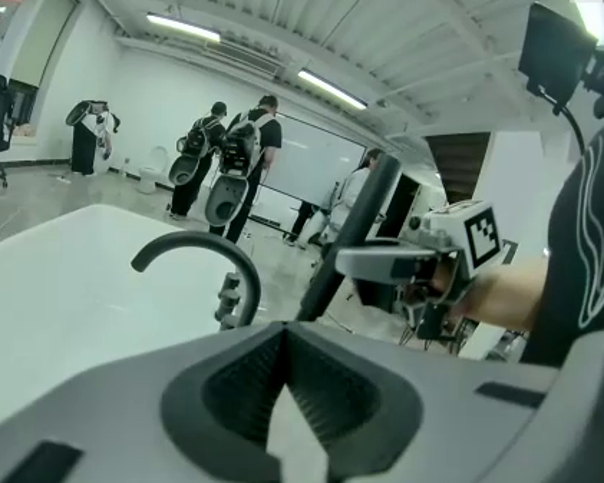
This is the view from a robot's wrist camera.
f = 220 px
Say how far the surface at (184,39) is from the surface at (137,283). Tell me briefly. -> distance from the surface at (184,39) to the surface at (137,283) is roughly 13.1 ft
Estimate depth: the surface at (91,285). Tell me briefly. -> From the viewpoint of this photo, the surface at (91,285) is 2.3 ft away.
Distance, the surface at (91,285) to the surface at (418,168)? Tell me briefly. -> The 3D distance between the surface at (91,285) and the surface at (418,168) comes to 17.4 ft.
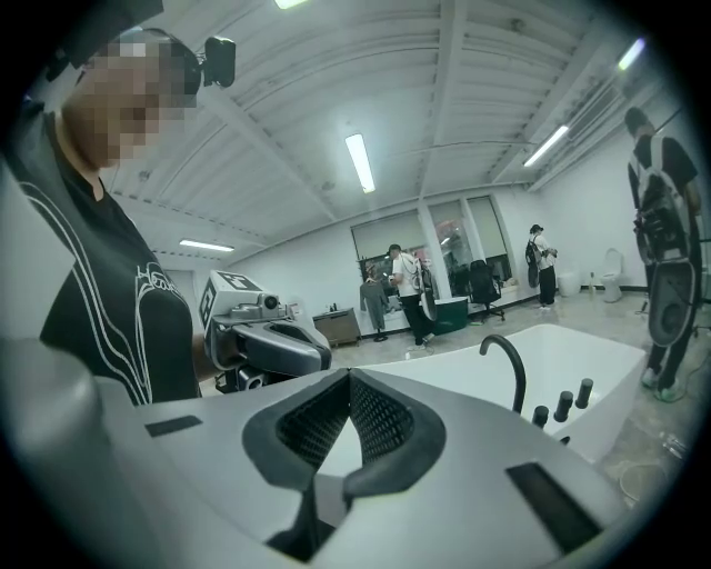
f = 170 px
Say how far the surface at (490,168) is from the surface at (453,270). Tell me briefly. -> distance from the surface at (490,168) to the surface at (453,270) is roughly 7.3 ft
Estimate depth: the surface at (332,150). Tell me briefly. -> From the viewpoint of this photo, the surface at (332,150) is 5.6 ft away.
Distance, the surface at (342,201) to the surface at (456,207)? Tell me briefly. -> The 3D distance between the surface at (342,201) and the surface at (456,207) comes to 8.0 ft.
